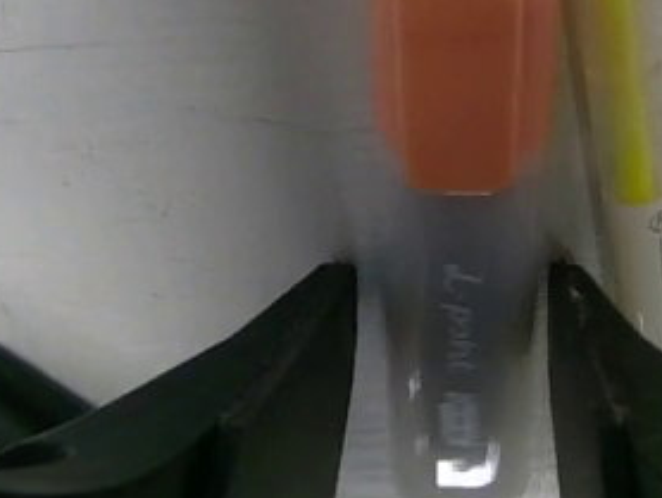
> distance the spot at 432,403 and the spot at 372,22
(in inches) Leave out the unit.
2.7
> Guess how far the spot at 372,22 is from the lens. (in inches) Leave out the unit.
4.5
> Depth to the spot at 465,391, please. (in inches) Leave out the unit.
6.0
